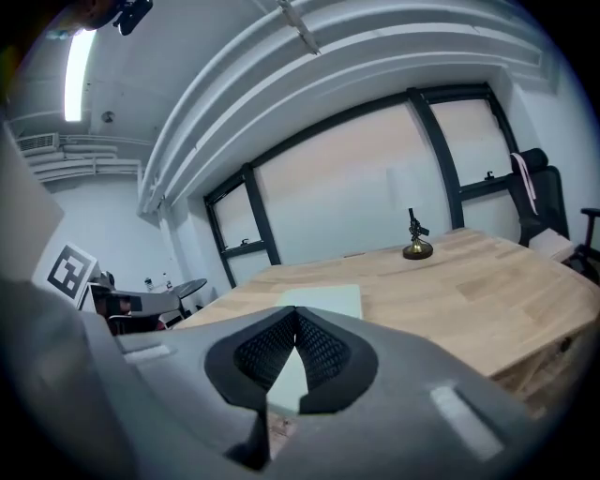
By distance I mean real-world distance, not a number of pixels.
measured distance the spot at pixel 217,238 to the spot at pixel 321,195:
5 feet
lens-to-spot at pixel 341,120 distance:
3 feet
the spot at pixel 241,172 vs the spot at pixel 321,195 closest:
the spot at pixel 321,195
